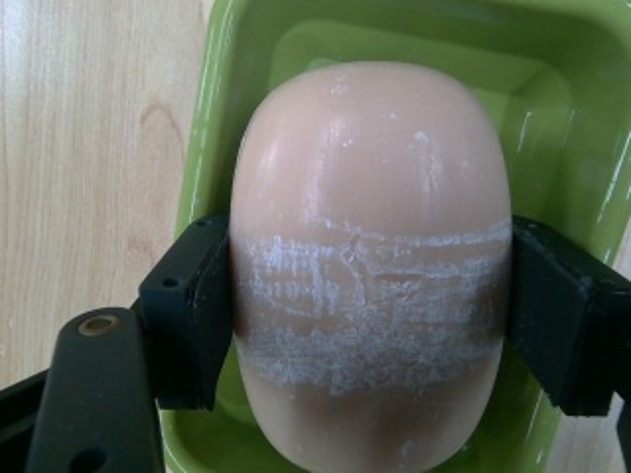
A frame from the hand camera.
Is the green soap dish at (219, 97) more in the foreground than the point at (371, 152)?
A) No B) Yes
A
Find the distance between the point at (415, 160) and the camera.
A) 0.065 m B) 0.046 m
A
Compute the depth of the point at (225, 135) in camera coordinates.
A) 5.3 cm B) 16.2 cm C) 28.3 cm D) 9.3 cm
D
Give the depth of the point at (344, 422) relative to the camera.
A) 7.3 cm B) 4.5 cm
A
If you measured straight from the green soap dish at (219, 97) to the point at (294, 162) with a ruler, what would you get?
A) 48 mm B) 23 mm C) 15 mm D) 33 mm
D
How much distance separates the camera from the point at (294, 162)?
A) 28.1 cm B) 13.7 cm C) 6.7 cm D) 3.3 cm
C
